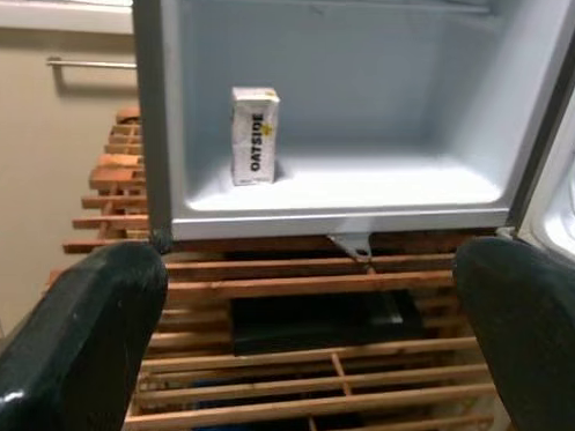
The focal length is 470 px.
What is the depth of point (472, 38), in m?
0.54
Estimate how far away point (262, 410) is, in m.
0.53
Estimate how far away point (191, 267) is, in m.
0.44
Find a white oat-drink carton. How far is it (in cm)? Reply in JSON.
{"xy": [255, 104], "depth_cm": 45.7}
